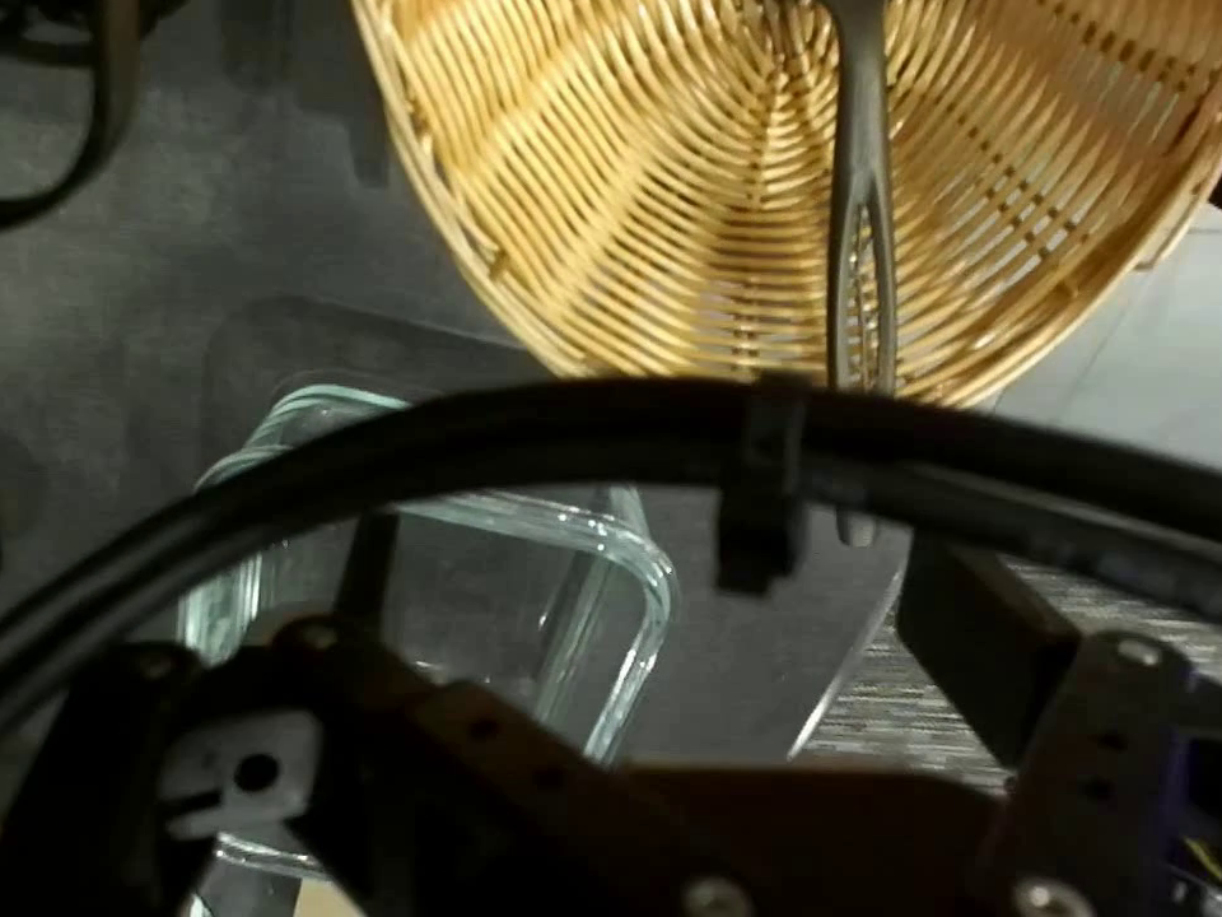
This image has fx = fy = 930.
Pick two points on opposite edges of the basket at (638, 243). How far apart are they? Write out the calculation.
Real size ≈ 14.5 cm
Edges: (421, 203), (1203, 203)
Size in the image = 1203 - 421 = 782 px
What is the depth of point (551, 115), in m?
0.211
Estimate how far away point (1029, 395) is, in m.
1.230
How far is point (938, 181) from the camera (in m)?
0.210
